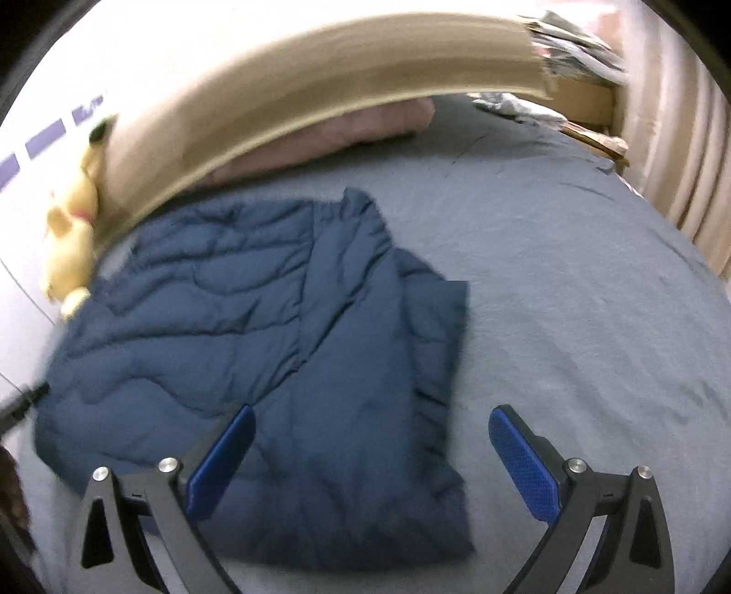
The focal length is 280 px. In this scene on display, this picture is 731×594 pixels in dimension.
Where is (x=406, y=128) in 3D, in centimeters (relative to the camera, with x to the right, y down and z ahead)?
(6.9, -38.7, 46.0)

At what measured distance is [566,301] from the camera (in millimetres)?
204

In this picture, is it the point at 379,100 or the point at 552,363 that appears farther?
the point at 379,100

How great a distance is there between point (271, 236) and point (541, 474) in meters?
0.26

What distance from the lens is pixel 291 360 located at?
0.557ft

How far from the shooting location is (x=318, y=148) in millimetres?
453

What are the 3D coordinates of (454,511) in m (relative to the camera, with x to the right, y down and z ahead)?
(0.046, 0.106, 0.126)

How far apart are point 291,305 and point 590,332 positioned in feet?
0.79

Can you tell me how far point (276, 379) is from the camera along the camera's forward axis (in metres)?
0.17

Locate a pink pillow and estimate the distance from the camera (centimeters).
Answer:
(347,133), 44.0 centimeters

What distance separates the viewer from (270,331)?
183 mm

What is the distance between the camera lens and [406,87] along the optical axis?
32.3cm

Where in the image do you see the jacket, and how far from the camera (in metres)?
[256,347], 0.177 metres

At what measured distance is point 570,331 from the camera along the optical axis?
7.34 inches

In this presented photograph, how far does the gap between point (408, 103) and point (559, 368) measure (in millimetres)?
504

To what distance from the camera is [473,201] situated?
30.8cm

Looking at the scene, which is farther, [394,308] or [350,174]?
[350,174]

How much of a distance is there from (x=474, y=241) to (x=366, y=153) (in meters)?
0.31

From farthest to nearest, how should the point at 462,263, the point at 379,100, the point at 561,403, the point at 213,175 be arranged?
the point at 213,175 > the point at 379,100 > the point at 462,263 > the point at 561,403
